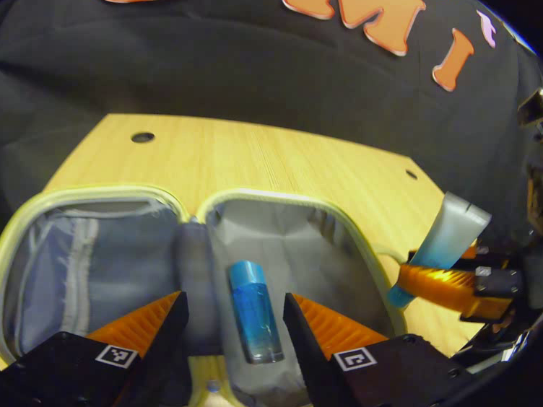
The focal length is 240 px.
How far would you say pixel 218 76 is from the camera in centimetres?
49.2

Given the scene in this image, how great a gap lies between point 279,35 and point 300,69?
116 millimetres

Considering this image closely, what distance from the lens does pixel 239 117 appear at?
612mm

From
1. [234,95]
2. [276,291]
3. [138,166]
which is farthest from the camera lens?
[234,95]

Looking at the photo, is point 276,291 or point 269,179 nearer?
point 276,291

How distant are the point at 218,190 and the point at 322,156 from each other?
0.32 m

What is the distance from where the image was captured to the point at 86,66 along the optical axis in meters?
0.33

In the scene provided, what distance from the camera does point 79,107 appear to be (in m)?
0.42

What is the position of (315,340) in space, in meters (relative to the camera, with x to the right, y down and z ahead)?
(0.023, 0.070, 0.087)

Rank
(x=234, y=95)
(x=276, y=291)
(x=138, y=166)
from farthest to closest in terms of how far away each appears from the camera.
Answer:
(x=234, y=95), (x=138, y=166), (x=276, y=291)

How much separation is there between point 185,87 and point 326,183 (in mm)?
439

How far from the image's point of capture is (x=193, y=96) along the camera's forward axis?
520 mm

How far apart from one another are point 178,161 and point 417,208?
0.63 m

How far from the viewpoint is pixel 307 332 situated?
0.10 m

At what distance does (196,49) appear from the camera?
408 millimetres

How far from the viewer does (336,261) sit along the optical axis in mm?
336

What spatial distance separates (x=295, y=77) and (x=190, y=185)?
0.42 meters

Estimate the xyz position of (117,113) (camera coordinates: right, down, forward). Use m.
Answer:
(-0.419, -0.288, 0.491)

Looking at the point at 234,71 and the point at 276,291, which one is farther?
the point at 234,71

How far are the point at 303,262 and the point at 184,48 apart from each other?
569 mm

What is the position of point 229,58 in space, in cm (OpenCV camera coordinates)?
(-8.9, -40.5, 45.4)

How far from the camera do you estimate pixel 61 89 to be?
34.8 cm
